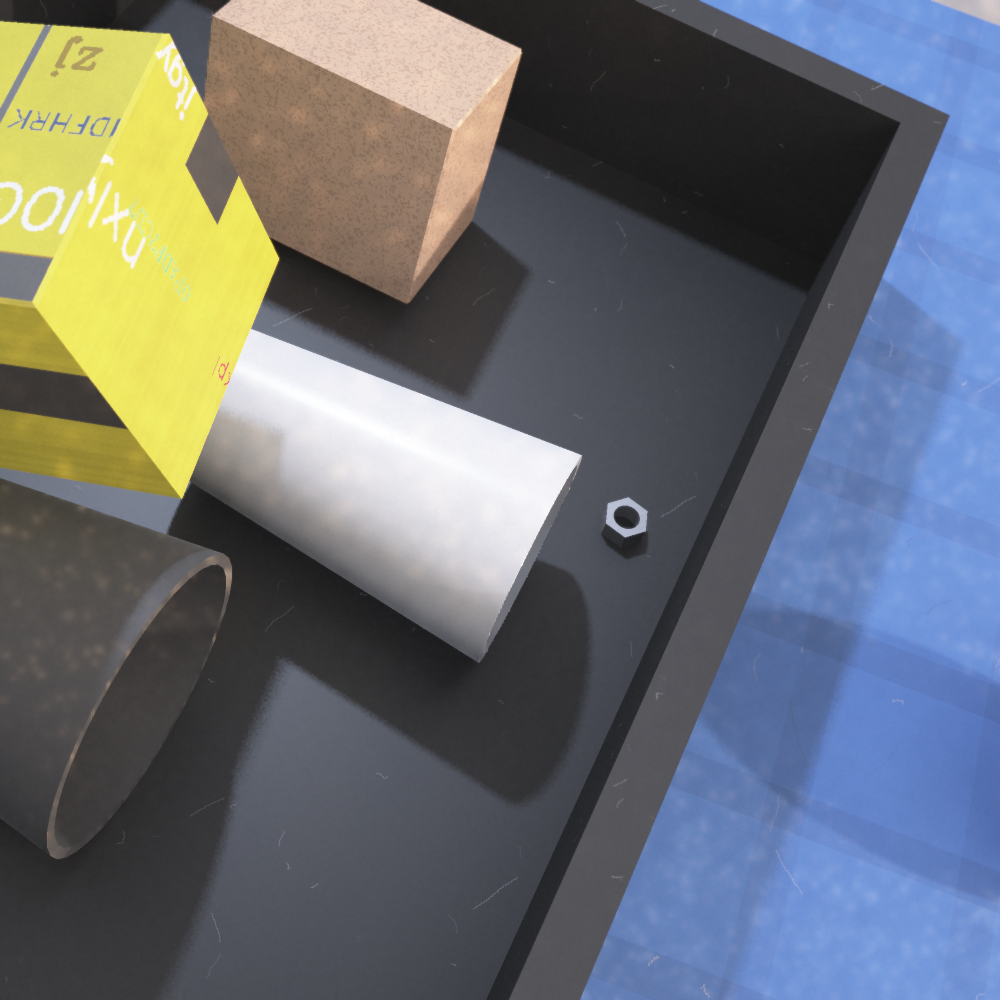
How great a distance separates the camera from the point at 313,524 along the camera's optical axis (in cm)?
39.2

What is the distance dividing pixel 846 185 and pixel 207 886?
12.29 inches

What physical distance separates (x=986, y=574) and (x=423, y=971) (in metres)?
0.23

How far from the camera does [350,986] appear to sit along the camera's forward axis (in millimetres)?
373

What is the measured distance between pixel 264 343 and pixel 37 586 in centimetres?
10.7

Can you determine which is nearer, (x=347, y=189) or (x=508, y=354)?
(x=347, y=189)

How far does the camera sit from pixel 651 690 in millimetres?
350

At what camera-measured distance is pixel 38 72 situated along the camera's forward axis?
0.990 ft

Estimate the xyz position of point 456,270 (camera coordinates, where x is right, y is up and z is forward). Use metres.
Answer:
(-0.015, 0.079, 0.501)

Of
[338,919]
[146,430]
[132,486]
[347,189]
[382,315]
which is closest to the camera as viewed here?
[146,430]

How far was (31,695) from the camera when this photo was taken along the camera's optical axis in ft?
1.05

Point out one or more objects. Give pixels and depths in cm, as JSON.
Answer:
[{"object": "box", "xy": [359, 127], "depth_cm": 43.8}]

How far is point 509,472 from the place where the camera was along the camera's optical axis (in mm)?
385

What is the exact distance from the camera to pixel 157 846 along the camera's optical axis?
382 millimetres

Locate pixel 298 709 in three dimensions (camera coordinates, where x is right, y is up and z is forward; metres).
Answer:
(-0.057, -0.059, 0.409)

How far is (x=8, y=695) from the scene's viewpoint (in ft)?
1.05

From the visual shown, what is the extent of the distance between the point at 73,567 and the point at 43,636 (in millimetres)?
18

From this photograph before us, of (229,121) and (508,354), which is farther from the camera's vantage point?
(508,354)
